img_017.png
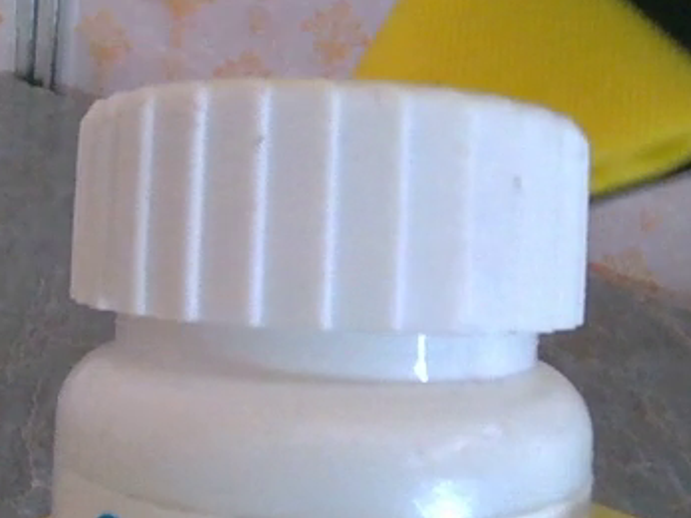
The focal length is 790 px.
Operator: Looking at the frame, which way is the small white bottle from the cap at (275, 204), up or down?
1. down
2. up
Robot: 1
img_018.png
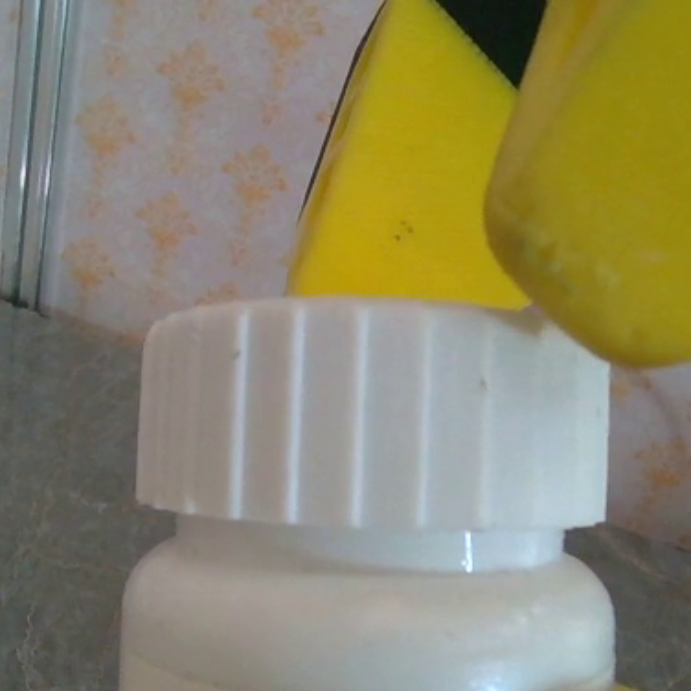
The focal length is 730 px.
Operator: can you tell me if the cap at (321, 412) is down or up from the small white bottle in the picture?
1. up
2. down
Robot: 1
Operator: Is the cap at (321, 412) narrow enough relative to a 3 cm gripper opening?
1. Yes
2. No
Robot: 1
